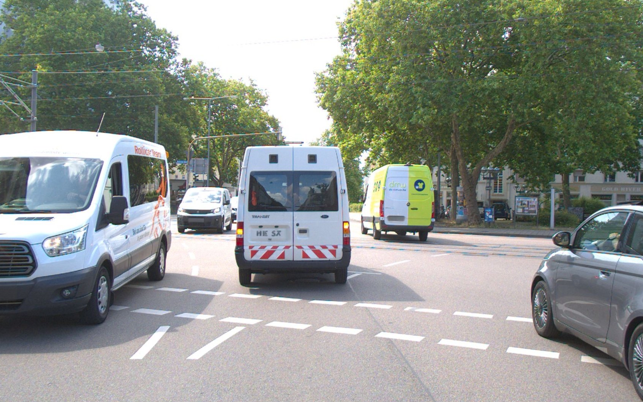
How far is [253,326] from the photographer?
24.1 ft

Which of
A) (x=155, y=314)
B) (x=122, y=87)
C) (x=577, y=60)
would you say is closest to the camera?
(x=155, y=314)

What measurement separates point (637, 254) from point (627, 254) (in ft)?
0.62

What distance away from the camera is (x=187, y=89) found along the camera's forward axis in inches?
2364

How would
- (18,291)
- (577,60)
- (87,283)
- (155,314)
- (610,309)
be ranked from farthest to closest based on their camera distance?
(577,60), (155,314), (87,283), (18,291), (610,309)

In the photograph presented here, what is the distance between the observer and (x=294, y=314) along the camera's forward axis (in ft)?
26.3

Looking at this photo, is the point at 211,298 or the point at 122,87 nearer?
the point at 211,298

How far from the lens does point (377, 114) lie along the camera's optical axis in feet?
141

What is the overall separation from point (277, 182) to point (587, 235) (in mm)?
7252

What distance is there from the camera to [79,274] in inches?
283

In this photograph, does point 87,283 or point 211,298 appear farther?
point 211,298

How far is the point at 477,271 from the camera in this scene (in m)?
12.9

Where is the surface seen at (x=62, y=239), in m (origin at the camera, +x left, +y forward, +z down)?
(3.07, 7.23, 0.44)

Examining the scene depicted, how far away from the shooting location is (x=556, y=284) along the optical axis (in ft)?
22.1

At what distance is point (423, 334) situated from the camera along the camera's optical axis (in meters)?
6.95

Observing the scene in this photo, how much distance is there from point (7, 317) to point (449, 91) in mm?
32755

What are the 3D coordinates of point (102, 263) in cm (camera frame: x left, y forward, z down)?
(271, 756, 74)

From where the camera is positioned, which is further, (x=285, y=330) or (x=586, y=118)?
(x=586, y=118)

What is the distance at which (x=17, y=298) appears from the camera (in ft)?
23.0

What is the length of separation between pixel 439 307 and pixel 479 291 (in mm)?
1865

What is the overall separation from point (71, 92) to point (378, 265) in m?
51.0

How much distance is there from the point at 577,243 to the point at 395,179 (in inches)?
591

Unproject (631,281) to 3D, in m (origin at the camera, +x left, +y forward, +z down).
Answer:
(-2.62, 5.20, 0.65)
